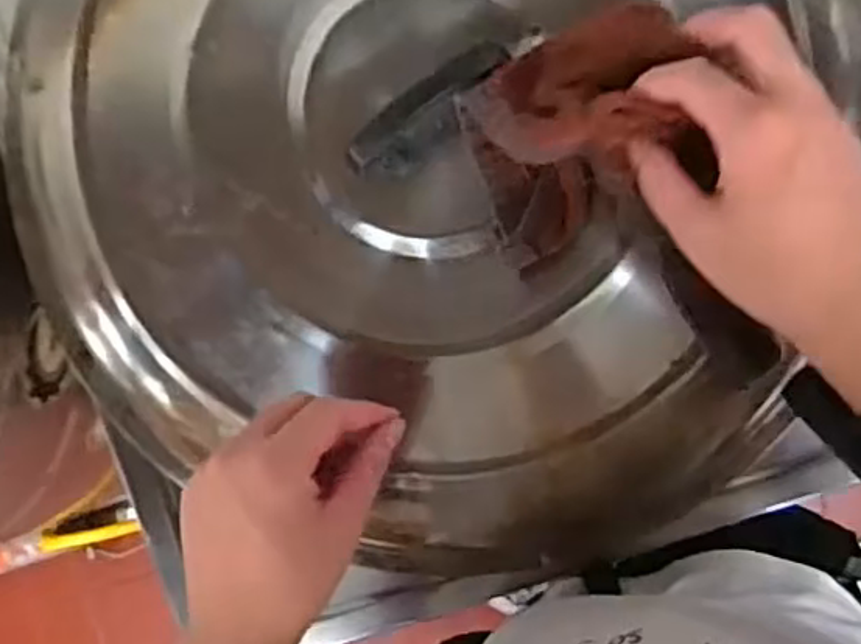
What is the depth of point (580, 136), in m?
0.438
